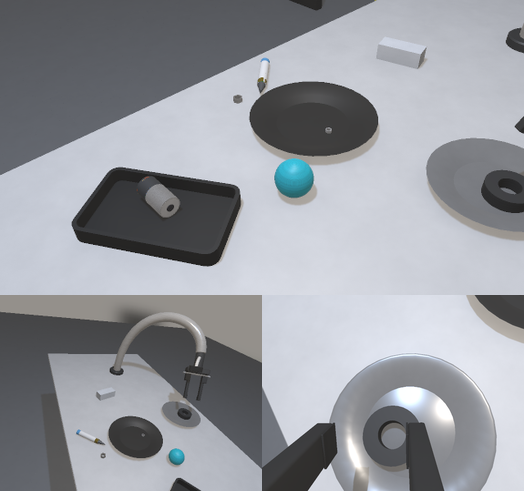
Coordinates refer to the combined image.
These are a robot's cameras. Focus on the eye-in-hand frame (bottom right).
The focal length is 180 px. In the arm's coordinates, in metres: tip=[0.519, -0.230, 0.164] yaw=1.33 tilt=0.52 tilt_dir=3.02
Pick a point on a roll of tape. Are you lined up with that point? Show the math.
Roll of tape: at (376, 432)
Spot straight below the gripper: (389, 443)
Error right in the picture ≈ -0.013 m
Error up in the picture ≈ 0.012 m
Picture right, in the arm's axes = (cos(yaw), sin(yaw)) = (cos(1.33), sin(1.33)) = (0.238, 0.971)
Picture up, in the arm's axes = (-sin(yaw), cos(yaw)) = (-0.971, 0.238)
Move = error right * picture right + error up * picture up = -0.013 * (0.238, 0.971) + 0.012 * (-0.971, 0.238) = (-0.015, -0.010) m
Goal = tip + move = (0.519, -0.230) + (-0.015, -0.010) = (0.504, -0.240) m
Distance to move = sqrt((-0.015)^2 + (-0.010)^2) = 0.018 m
Lined up (within 0.02 m)? 0.018 < 0.02, so yes
